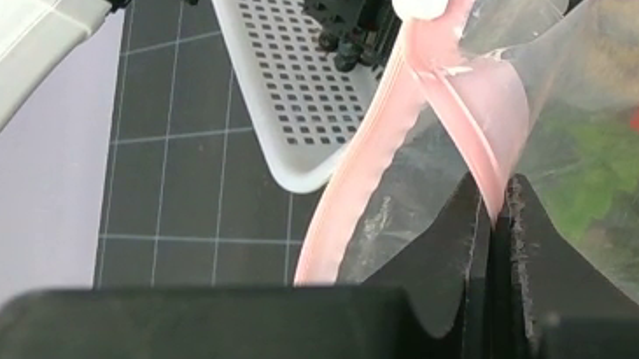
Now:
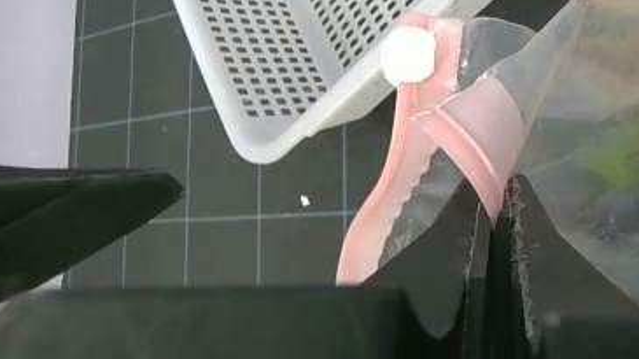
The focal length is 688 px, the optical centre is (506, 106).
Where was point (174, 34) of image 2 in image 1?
[216, 54]
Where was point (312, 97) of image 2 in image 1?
[352, 127]
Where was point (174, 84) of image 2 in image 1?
[212, 106]
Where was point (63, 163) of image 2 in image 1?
[100, 178]
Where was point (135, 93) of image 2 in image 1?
[175, 113]
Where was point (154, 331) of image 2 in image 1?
on the gripper
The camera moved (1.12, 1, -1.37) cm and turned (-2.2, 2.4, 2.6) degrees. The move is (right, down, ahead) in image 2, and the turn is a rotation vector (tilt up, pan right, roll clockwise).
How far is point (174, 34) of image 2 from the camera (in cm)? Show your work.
In image 1: (216, 54)
Lens distortion: small
With the camera's turn undone = (216, 54) rotated by (2.2, -2.4, -2.6) degrees = (178, 40)
Parallax in y = 40 - 34 = 6 px, too small to triangulate
Depth by eye ≈ 71.3 cm
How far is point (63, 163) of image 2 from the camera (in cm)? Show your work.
In image 1: (100, 178)
Lens distortion: small
With the camera's turn undone = (100, 178) rotated by (2.2, -2.4, -2.6) degrees = (65, 172)
Parallax in y = 172 - 163 = 9 px, too small to triangulate
Depth by eye ≈ 82.5 cm
